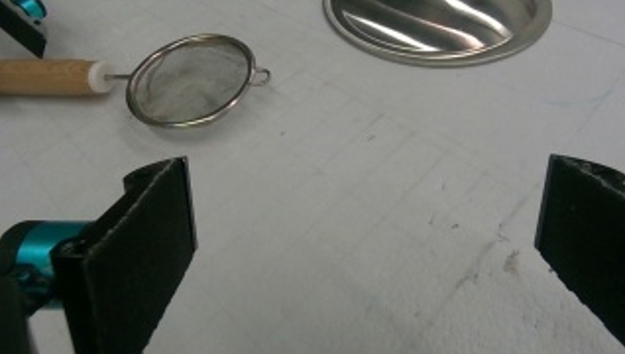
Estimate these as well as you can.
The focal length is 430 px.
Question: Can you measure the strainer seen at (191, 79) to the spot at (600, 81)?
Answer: 22 cm

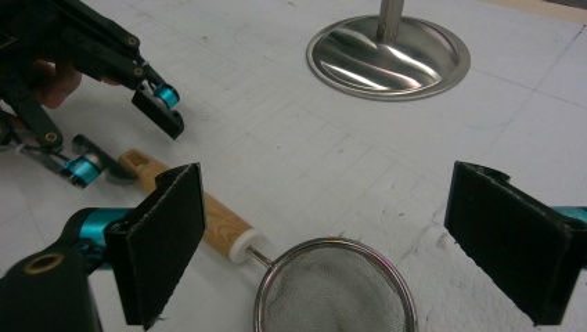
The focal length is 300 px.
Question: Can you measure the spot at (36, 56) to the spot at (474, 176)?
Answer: 23 cm

